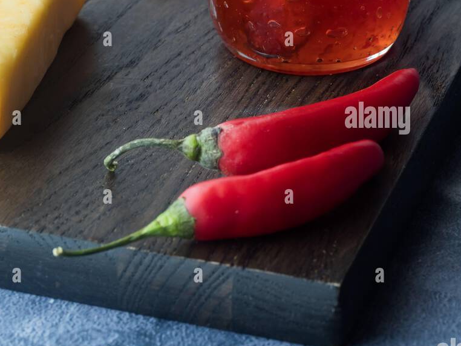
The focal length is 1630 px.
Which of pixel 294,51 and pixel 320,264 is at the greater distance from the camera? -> Pixel 294,51.
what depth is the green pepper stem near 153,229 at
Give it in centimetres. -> 43.8 cm.
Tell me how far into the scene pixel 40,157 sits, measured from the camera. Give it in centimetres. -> 47.9 cm.
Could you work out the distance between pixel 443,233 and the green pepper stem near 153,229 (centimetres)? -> 9.1 cm.
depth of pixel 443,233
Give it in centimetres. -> 47.4 cm.
